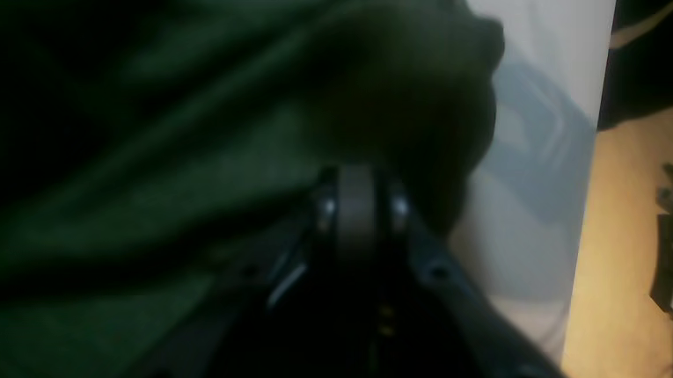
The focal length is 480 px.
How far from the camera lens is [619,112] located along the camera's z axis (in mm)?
1003

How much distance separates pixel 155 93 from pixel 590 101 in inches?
10.58

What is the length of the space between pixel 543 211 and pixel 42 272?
9.16 inches

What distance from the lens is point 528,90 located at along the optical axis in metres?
0.274

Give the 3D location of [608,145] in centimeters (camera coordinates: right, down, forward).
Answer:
(105.1, -16.7, 181.8)

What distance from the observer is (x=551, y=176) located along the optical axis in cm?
26.9

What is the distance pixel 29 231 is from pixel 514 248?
208 millimetres

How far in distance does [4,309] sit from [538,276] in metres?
0.230

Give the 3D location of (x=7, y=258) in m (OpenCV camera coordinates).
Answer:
(-0.086, 0.018, 0.127)

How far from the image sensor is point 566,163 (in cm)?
27.9

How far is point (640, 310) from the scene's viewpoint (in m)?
1.711

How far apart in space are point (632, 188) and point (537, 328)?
191.8 centimetres

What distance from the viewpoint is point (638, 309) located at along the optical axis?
1.707 meters

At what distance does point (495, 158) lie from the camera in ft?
0.812

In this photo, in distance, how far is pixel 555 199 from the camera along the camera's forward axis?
26.7cm

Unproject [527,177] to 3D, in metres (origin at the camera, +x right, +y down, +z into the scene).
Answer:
(0.104, -0.006, 0.258)

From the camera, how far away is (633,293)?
5.625 ft

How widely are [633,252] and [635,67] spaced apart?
1.119 metres
